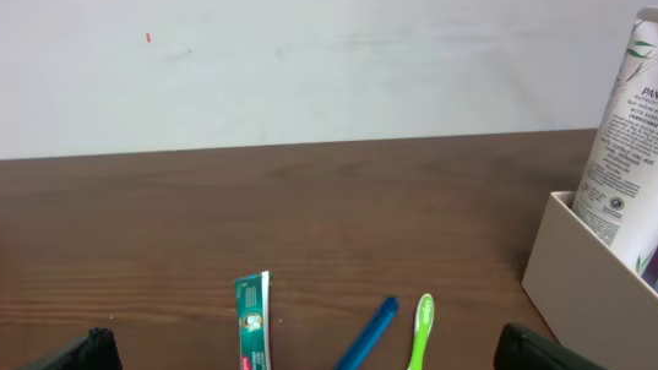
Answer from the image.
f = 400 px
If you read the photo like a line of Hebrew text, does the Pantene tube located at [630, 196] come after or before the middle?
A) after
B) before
B
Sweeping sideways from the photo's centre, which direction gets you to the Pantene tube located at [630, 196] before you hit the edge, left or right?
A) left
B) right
B
